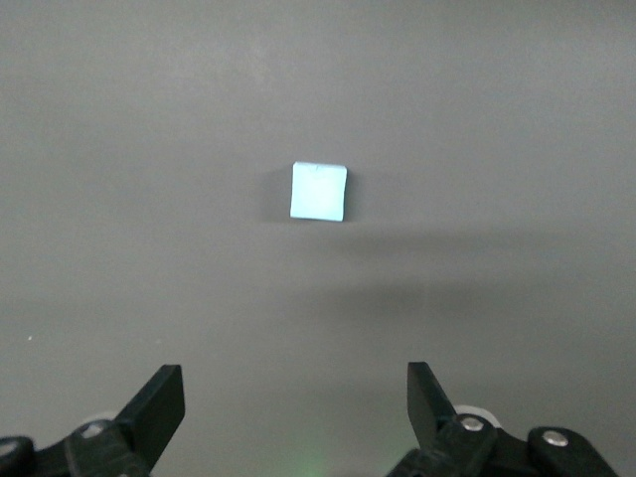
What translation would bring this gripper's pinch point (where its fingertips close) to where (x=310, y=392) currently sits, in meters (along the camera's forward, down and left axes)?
(0.405, 0.159, 0.005)

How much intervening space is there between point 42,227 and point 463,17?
590 mm

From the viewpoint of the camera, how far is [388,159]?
483 millimetres

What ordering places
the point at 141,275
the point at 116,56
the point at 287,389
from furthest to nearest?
the point at 287,389 > the point at 141,275 > the point at 116,56

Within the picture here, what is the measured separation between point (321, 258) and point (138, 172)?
26.0 cm

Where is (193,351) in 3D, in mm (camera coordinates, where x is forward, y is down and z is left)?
(553, 156, 184)

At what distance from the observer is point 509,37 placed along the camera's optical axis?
44.5 cm

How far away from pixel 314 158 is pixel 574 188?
0.336 metres

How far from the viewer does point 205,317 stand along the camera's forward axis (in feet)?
1.770

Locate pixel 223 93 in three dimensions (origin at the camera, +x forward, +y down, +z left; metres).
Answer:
(0.464, -0.180, 0.119)

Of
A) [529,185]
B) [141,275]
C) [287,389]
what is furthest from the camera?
[287,389]

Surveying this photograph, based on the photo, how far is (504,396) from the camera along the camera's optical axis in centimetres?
56.8

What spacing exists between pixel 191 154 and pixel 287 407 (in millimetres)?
388

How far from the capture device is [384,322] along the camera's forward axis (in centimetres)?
53.9

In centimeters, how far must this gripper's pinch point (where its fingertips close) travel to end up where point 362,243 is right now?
35.8

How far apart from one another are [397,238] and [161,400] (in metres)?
0.413

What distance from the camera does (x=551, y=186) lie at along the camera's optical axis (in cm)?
48.9

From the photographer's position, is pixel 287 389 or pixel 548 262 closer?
pixel 548 262

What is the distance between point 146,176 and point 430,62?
37.7 cm

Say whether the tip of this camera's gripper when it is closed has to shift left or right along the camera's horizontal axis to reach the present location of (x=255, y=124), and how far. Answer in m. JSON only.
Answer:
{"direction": "left", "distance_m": 0.070}

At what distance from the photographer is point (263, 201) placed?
19.60 inches

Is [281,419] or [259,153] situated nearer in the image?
[259,153]

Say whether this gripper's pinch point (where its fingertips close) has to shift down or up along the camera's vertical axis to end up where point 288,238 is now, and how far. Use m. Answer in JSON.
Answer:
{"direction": "up", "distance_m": 0.067}

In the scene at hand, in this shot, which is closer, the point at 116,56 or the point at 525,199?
the point at 116,56

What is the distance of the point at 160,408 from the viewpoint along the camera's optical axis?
0.129m

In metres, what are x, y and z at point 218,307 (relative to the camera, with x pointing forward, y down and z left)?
(0.536, 0.090, 0.143)

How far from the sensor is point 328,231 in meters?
0.507
